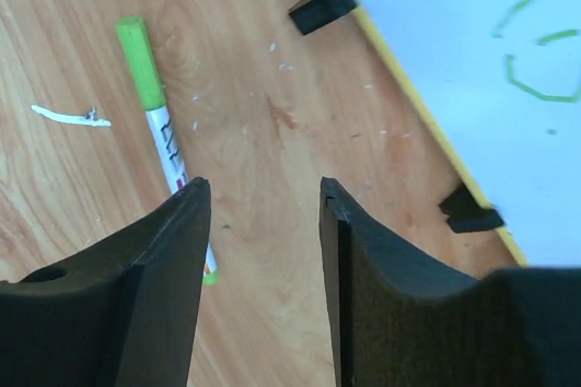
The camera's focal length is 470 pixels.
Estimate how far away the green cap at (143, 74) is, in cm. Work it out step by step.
Real size: about 4.2 cm
Edges: (127, 16), (153, 110)
Size in pixels = sqrt((153 - 127)^2 + (110 - 16)^2) = 98 px
Distance from the camera = focal length * real size / size in pixels = 470 * 4.2 / 98 = 20.1 cm
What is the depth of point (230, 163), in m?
0.24
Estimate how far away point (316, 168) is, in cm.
26.0
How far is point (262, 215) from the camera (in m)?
0.26
